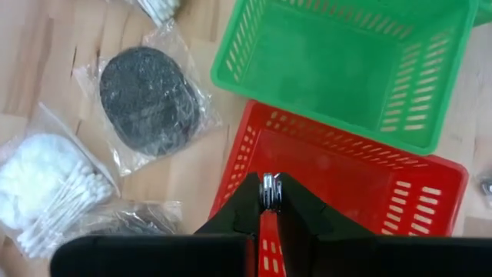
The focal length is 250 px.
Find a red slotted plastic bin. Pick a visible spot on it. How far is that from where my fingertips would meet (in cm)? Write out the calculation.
Where the fingertips would meet: pixel (270, 184), depth ≈ 11.0 cm
Red slotted plastic bin: pixel (395, 188), depth ≈ 21.1 cm
Ahead = object depth - fingertip depth = 21.1 - 11.0 = 10.1 cm
Right of the fingertips ≈ 11.6 cm
Down from the fingertips ≈ 2.2 cm
Total distance = sqrt(ahead^2 + right^2 + down^2) = sqrt(10.1^2 + 11.6^2 + 2.2^2) = 15.5 cm
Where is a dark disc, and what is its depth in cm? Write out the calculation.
Pixel: (149, 101)
Edges: (122, 52), (176, 149)
Size in pixels = sqrt((176 - 122)^2 + (149 - 52)^2) = 111 px
Actual size ≈ 9.4 cm
Distance = focal length * actual size / size in pixels = 250 * 9.4 / 111 = 21.2 cm
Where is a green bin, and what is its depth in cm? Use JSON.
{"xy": [350, 61], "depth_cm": 22.0}
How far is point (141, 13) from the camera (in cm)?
22.0
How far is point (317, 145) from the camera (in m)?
0.211
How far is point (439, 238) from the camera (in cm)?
3.5
